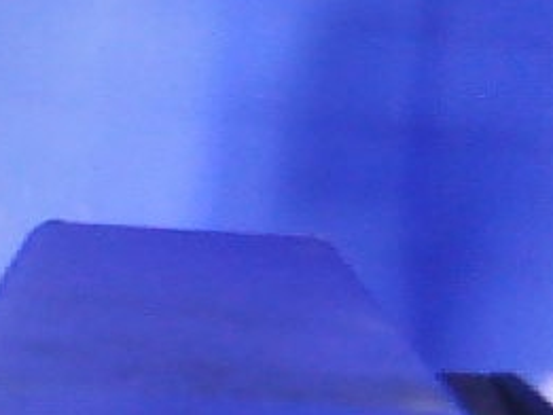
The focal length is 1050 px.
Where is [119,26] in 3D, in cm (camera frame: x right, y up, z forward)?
(-4.1, 4.8, 27.2)

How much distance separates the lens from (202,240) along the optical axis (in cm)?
11.3

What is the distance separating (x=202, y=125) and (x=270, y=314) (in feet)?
0.612

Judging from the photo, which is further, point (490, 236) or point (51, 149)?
point (490, 236)

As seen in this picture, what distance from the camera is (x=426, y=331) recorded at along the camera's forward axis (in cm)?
29.1

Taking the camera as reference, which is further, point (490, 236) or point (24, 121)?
point (490, 236)

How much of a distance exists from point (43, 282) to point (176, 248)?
0.016 meters

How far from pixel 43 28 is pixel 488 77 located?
4.75 inches

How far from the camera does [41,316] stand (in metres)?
0.090

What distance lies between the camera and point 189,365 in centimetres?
8.3

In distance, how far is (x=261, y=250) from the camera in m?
0.111

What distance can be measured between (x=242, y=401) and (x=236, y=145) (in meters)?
0.205

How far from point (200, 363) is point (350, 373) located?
0.038ft

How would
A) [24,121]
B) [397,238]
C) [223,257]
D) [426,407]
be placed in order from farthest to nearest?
1. [397,238]
2. [24,121]
3. [223,257]
4. [426,407]

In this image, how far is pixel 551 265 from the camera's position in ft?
0.969

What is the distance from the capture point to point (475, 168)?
29.3cm

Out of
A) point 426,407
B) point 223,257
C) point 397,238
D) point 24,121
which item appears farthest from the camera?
point 397,238

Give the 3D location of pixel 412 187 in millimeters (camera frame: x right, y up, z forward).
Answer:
(37, 6, 290)

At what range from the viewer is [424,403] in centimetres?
7.9

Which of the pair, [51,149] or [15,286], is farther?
[51,149]

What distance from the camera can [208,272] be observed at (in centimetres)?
10.3

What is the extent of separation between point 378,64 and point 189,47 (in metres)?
0.051

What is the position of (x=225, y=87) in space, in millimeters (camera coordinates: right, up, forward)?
(-13, 32, 278)
